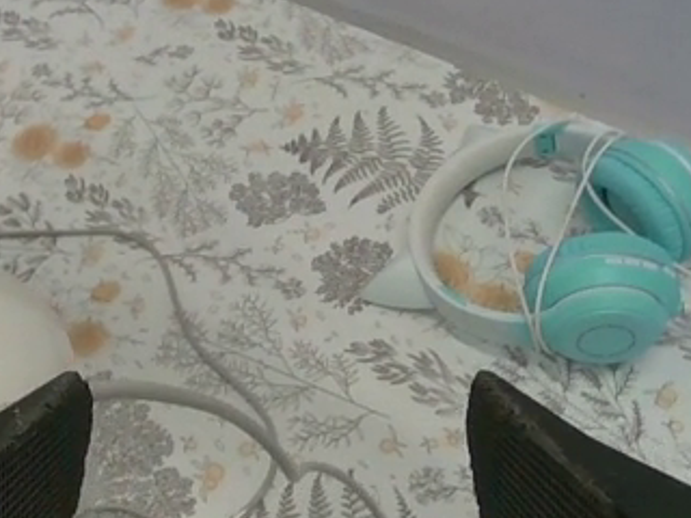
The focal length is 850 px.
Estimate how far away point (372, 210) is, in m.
0.623
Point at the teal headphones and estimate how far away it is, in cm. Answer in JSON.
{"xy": [601, 292], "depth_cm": 47.6}
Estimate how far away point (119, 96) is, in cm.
72.7
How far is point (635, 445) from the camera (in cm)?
50.1
